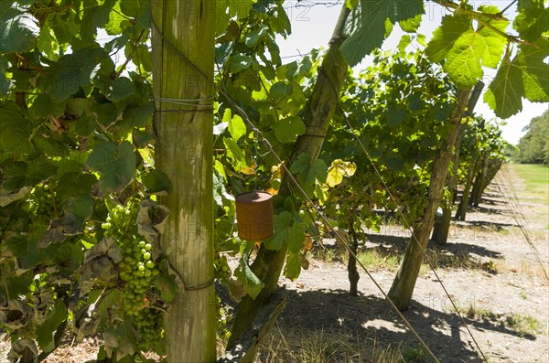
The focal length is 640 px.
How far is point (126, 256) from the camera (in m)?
1.148
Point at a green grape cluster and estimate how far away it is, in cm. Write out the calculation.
Position in the image: (134, 272)
Opposite edges: (118, 205), (149, 346)
Apparent size = sqrt((149 - 118)**2 + (346 - 205)**2) = 144 px
Actual size ~ 26.1 cm
Distance = focal length * actual size / apparent size = 640 * 26.1 / 144 = 116.0 cm
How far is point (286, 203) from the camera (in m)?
1.545
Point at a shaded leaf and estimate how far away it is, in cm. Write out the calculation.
Position in the image: (113, 165)
Opposite edges: (112, 142), (113, 190)
Apparent size = sqrt((113 - 112)**2 + (190 - 142)**2) = 48 px
Actual size ~ 7.9 cm
Distance = focal length * actual size / apparent size = 640 * 7.9 / 48 = 105.3 cm
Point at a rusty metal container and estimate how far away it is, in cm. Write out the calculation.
Position in the image: (254, 216)
Opposite edges: (253, 191), (256, 240)
Apparent size = sqrt((256 - 253)**2 + (240 - 191)**2) = 49 px
Actual size ~ 9.5 cm
Distance = focal length * actual size / apparent size = 640 * 9.5 / 49 = 124.1 cm
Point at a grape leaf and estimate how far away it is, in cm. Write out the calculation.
Position in the image: (467, 48)
Opposite edges: (435, 61), (507, 24)
Apparent size = sqrt((507 - 435)**2 + (61 - 24)**2) = 81 px
Actual size ~ 13.9 cm
Distance = focal length * actual size / apparent size = 640 * 13.9 / 81 = 109.8 cm
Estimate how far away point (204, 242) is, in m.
1.124
